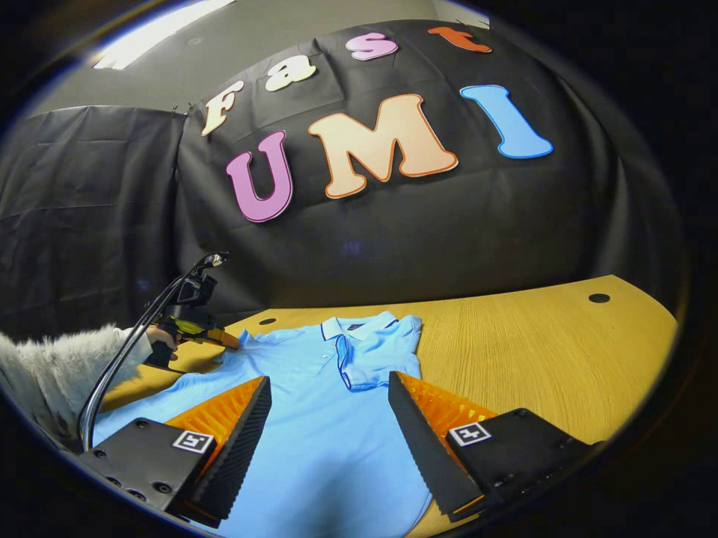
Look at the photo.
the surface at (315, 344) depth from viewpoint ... 43 centimetres
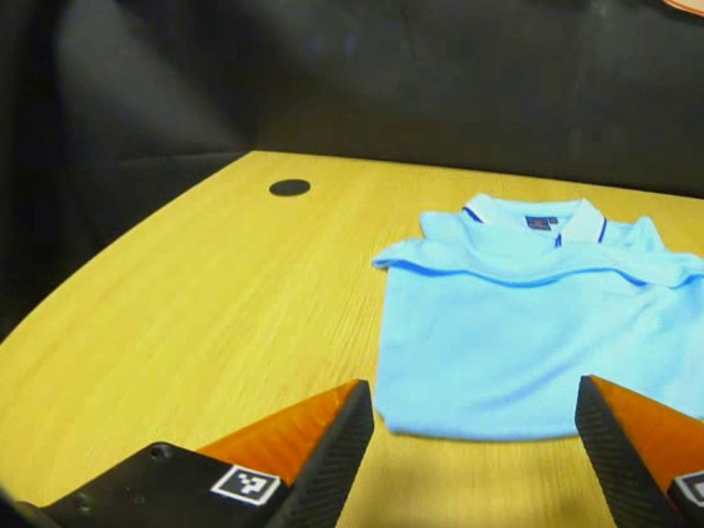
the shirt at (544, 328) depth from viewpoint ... 26 centimetres
